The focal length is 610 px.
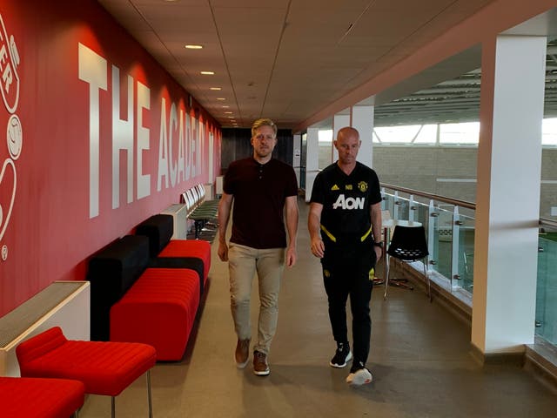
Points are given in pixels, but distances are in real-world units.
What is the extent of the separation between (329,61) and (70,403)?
19.2ft

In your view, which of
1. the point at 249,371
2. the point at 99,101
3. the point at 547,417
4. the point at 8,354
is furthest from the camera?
the point at 99,101

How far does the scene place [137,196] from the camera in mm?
6594

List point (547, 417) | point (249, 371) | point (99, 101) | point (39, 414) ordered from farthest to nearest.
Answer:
1. point (99, 101)
2. point (249, 371)
3. point (547, 417)
4. point (39, 414)

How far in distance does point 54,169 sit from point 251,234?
131cm

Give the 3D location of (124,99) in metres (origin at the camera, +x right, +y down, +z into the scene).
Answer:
(-1.49, -1.06, 5.93)

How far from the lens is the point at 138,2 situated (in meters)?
4.75

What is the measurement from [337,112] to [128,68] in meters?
6.96

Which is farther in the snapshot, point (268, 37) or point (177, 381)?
point (268, 37)

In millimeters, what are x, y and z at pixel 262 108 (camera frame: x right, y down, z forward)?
(-395, -2465, 15016)

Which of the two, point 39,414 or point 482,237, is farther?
point 482,237

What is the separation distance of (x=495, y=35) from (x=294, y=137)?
2111 cm

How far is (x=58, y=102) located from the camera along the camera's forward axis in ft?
13.0

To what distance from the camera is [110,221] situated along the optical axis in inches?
211

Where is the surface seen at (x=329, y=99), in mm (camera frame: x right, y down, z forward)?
(1010, -2167, 12148)

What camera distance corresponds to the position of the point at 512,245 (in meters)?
4.45

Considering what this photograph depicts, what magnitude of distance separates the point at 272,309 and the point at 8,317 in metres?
1.64

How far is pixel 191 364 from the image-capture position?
4.31 meters

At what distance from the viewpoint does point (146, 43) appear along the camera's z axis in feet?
21.5

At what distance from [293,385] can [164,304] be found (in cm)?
110

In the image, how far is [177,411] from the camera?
350cm

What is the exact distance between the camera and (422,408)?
360cm
